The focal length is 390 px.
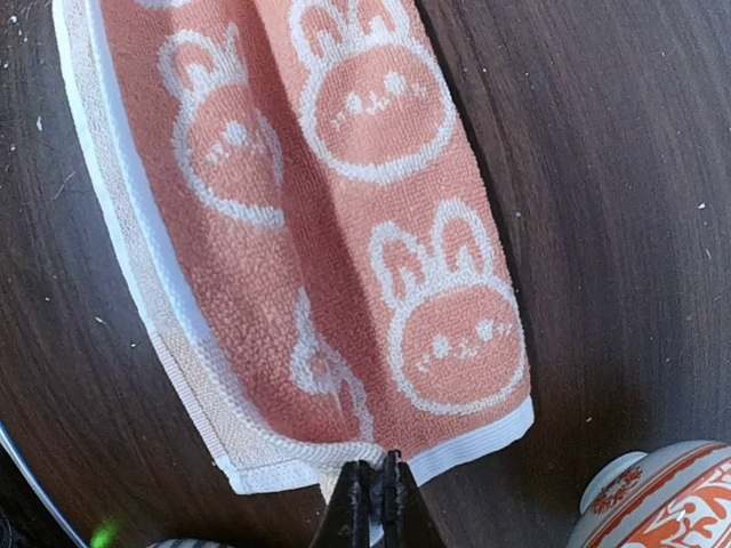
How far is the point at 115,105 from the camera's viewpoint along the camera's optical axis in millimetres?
98

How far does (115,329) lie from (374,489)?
4.65 inches

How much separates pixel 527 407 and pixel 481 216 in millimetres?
79

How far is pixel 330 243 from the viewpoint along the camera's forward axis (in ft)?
0.395

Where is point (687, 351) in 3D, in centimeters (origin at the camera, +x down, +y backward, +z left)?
(3.9, -14.5, -15.7)

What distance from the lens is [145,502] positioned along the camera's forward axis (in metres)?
0.148

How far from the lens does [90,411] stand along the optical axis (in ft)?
0.453

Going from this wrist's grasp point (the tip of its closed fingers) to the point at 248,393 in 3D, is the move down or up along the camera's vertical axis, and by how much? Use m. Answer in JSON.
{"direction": "up", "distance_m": 0.020}

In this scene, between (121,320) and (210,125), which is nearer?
(210,125)

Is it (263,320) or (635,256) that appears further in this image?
(635,256)

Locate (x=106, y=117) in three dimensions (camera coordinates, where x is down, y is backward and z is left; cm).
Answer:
(-5.2, -10.2, 8.9)

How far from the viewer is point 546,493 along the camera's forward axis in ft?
0.511

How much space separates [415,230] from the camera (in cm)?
12.4

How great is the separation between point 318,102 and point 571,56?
0.324 feet

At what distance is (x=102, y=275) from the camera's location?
12.8cm

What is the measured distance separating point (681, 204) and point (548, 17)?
0.098 metres

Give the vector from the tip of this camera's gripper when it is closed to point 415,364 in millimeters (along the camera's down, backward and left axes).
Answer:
(-22, -39, -14)

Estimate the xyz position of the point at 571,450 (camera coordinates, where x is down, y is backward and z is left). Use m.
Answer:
(0.083, -0.151, -0.094)

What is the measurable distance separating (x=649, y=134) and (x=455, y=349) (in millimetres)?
121

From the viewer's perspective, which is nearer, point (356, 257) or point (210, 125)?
point (210, 125)

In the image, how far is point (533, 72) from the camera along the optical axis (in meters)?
0.121

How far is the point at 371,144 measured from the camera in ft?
0.386

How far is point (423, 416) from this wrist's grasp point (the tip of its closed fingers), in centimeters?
4.5

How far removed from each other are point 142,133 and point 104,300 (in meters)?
0.072

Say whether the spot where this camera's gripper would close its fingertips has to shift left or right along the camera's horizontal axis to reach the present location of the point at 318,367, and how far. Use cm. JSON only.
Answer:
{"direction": "left", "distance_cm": 1.8}
